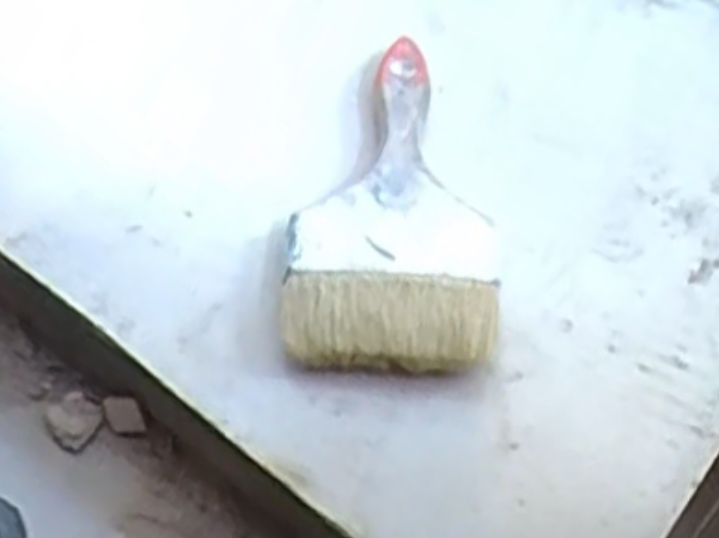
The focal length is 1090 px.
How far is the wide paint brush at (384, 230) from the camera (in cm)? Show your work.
Edge pixels: (399, 37), (399, 370)
Actual size across the view ≈ 16.1 cm
Size in the image = 370 - 37 = 333 px
Depth = focal length × actual size / size in the image = 1090 × 16.1 / 333 = 52.7 cm
